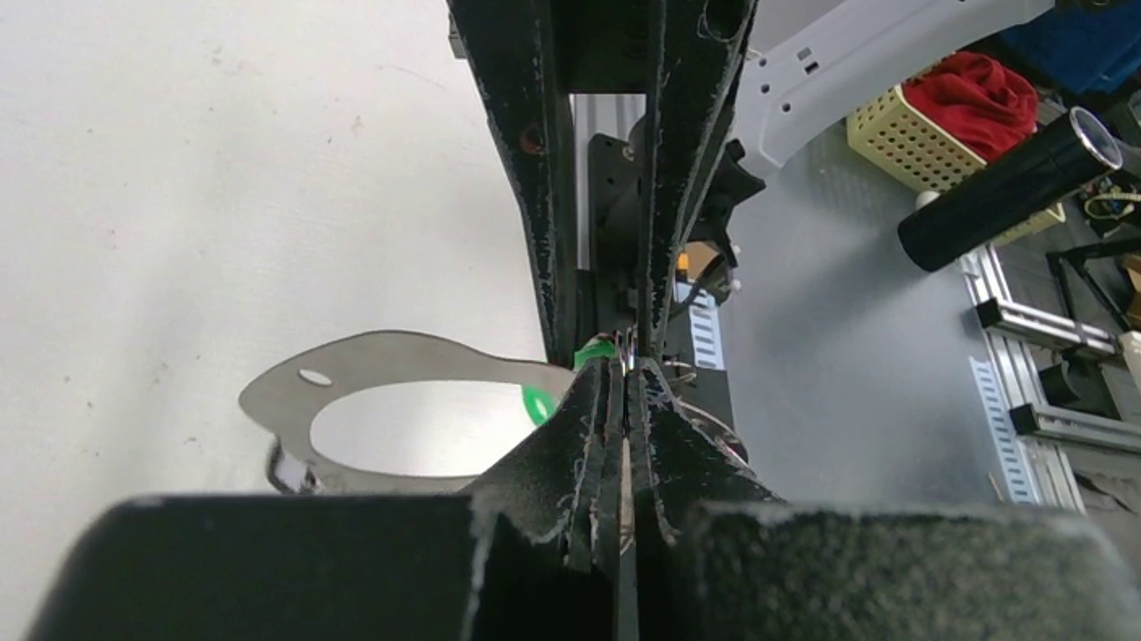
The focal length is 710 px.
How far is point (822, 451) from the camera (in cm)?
57.8
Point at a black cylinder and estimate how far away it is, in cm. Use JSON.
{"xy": [1067, 158], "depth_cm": 64.5}
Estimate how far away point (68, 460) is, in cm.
32.6
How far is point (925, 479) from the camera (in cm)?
62.7
